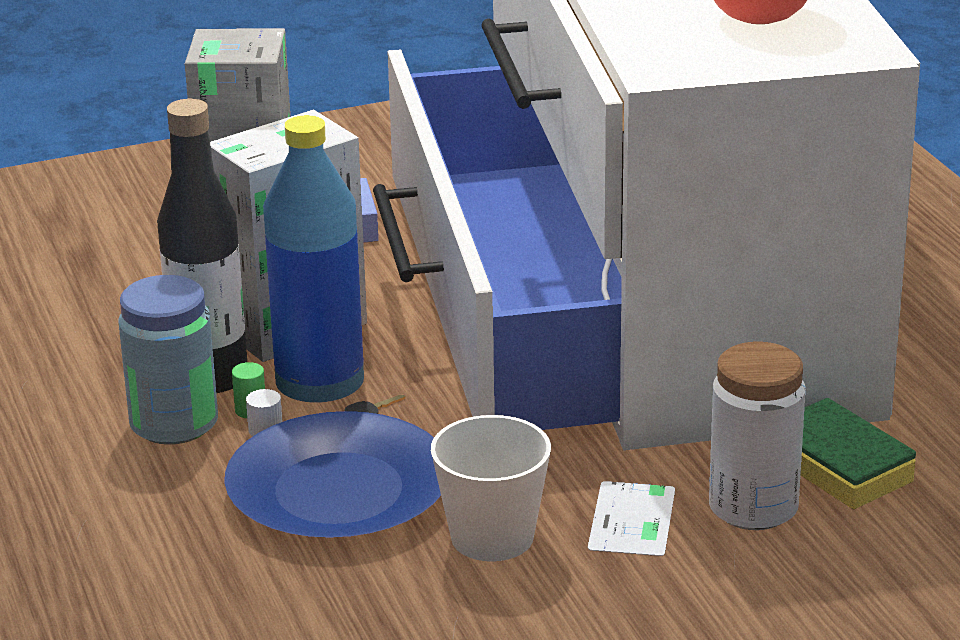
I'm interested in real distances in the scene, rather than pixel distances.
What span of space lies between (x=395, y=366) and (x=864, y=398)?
0.368 m

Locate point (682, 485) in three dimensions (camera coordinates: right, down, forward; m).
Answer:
(0.147, 0.120, 1.757)

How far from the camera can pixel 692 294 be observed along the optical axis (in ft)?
5.713

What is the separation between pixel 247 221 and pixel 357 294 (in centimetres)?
10.3

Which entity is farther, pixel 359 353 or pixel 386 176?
pixel 386 176

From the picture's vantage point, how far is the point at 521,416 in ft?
5.879

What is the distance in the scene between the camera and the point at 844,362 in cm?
179.5

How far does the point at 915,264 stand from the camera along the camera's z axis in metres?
2.037

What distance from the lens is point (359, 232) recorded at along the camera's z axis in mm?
1921

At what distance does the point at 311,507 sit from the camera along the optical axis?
1734mm

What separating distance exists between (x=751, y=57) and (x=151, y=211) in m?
0.661

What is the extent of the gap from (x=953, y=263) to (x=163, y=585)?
29.82 inches

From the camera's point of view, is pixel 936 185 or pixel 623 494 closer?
pixel 623 494

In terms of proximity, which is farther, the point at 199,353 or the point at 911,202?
the point at 911,202

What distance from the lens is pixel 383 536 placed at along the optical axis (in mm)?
1708

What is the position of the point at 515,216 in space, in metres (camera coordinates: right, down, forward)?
(0.031, -0.089, 2.091)

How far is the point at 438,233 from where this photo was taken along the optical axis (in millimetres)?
1897

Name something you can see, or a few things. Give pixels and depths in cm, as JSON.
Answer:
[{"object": "bottle", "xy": [313, 271], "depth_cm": 180.6}, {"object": "cup", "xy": [491, 503], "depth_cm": 164.5}]
